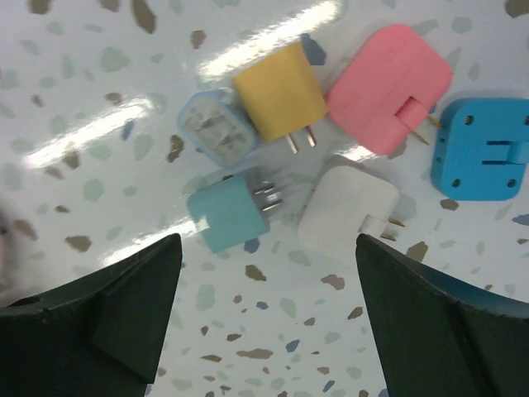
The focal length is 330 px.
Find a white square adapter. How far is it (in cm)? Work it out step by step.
Location: (347, 211)
Opposite edges: (335, 258), (373, 175)
Size in the image = √((373 − 335)² + (258 − 175)²) = 91 px
True size ≈ 6.4 cm
Depth = focal length × true size ÷ size in the image = 330 × 6.4 ÷ 91 = 23.2 cm
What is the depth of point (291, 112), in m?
0.181
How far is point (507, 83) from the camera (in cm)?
20.2
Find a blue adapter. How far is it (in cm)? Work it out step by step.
Location: (479, 149)
Opposite edges: (479, 98), (479, 200)
Size in the image = 200 − 98 = 102 px
True size ≈ 6.5 cm
Depth = focal length × true size ÷ size in the image = 330 × 6.5 ÷ 102 = 21.0 cm
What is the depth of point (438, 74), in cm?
18.5
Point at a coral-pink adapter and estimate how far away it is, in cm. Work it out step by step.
Location: (388, 83)
Opposite edges: (352, 60), (425, 117)
Size in the image = √((425 − 352)² + (117 − 60)²) = 93 px
True size ≈ 5.6 cm
Depth = focal length × true size ÷ size in the image = 330 × 5.6 ÷ 93 = 19.9 cm
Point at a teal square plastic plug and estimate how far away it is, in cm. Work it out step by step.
Location: (227, 217)
Opposite edges: (197, 227), (279, 190)
Size in the image = √((279 − 197)² + (227 − 190)²) = 90 px
True size ≈ 6.2 cm
Depth = focal length × true size ÷ size in the image = 330 × 6.2 ÷ 90 = 22.7 cm
